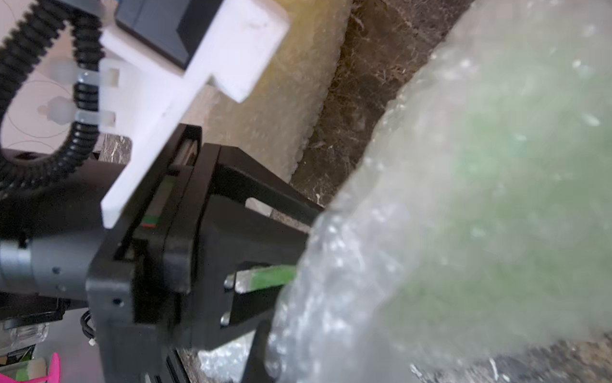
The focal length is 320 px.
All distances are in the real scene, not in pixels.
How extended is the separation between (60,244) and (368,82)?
0.196 metres

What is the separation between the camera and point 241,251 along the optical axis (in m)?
0.121

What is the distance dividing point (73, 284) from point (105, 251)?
0.138ft

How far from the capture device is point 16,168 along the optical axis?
10.6cm

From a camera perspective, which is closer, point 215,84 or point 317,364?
point 317,364

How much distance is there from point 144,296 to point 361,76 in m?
0.188

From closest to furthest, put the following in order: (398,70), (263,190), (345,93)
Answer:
1. (263,190)
2. (398,70)
3. (345,93)

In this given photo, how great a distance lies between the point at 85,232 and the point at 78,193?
1.6 centimetres

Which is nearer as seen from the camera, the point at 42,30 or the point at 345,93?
the point at 42,30

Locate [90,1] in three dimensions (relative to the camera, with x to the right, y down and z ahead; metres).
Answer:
(-0.068, -0.055, 0.090)

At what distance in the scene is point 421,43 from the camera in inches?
7.96

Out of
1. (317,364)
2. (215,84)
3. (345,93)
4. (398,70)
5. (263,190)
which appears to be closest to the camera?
(317,364)

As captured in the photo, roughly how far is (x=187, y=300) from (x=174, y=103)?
0.071 metres

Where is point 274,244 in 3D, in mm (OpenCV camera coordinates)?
(-13, 18, 126)

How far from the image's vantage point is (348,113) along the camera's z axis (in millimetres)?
234

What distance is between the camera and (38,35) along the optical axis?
0.284 feet

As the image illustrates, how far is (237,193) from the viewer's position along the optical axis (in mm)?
156

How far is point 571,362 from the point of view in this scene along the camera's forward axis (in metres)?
0.156

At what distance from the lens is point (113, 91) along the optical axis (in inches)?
4.21

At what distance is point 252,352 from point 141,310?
0.151 ft

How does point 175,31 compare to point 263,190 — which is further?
point 263,190

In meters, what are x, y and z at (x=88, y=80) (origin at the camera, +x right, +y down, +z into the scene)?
(-0.075, -0.035, 0.101)

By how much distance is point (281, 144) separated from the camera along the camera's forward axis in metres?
0.237
